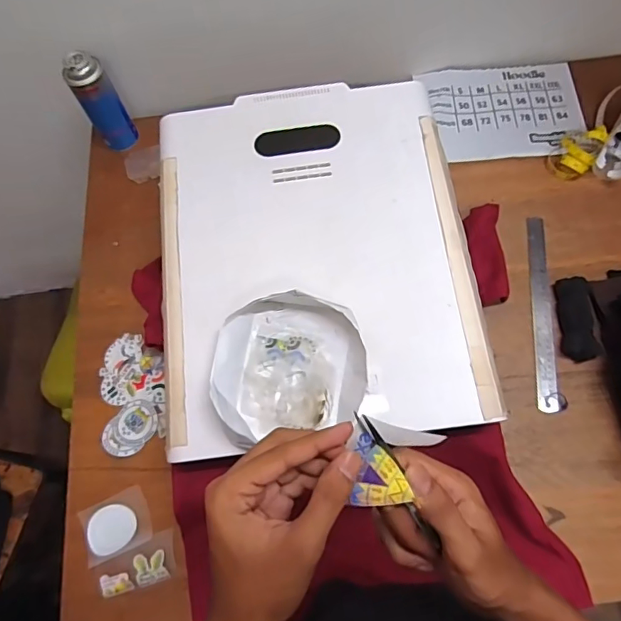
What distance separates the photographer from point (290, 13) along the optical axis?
3.627 ft

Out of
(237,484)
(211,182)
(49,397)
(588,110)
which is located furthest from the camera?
(49,397)

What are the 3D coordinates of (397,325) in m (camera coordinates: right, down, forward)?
(0.108, 0.019, 0.610)

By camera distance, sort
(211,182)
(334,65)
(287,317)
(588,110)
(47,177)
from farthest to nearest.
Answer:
(47,177) > (334,65) > (588,110) > (211,182) > (287,317)

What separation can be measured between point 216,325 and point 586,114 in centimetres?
77.5

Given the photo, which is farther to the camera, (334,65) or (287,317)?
(334,65)

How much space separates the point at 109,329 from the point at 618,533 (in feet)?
2.67

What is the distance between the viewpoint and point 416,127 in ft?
2.29

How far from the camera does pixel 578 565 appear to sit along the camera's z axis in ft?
2.14

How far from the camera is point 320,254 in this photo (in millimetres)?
648

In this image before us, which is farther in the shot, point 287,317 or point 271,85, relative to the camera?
point 271,85

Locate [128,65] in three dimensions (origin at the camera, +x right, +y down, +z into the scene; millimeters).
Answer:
(-407, -547, 1095)

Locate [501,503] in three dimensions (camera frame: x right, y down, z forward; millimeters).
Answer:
(254, 257, 652)

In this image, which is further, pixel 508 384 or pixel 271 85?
pixel 271 85

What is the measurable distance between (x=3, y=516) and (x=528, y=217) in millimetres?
1141

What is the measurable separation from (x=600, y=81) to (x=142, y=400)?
1.02 m

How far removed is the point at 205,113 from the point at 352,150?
0.760 feet

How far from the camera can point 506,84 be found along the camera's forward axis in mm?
935

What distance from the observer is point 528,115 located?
2.975 ft

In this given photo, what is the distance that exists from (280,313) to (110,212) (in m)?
0.46

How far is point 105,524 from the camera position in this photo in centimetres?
69.9

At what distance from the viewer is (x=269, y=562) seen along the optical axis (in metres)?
0.29

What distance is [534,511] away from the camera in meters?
0.66
